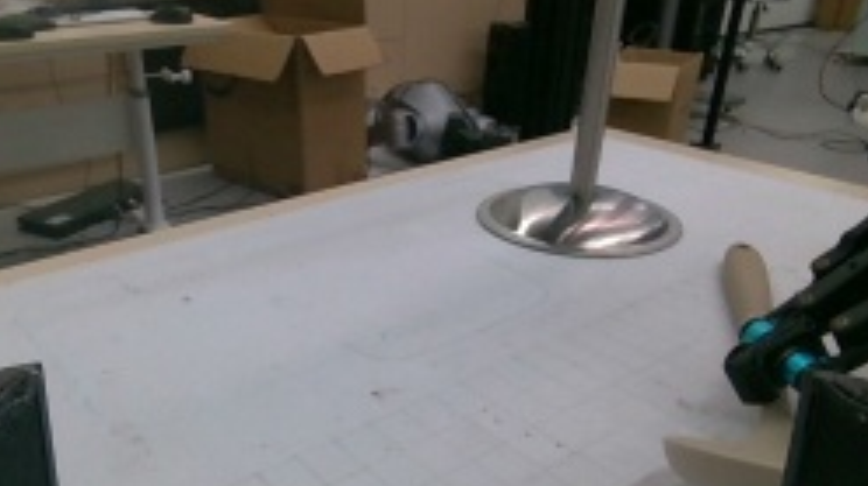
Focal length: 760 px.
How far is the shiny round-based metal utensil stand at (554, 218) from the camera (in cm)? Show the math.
Actual size: about 14.4 cm
Endpoints: (477, 212), (679, 229)
Size in pixels = sqrt((679 - 477)^2 + (229 - 212)^2) = 203 px
Distance = focal length * actual size / size in pixels = 760 * 14.4 / 203 = 53.9 cm
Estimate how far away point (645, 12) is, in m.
3.236
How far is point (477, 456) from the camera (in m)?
0.326
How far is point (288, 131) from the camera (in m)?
2.214
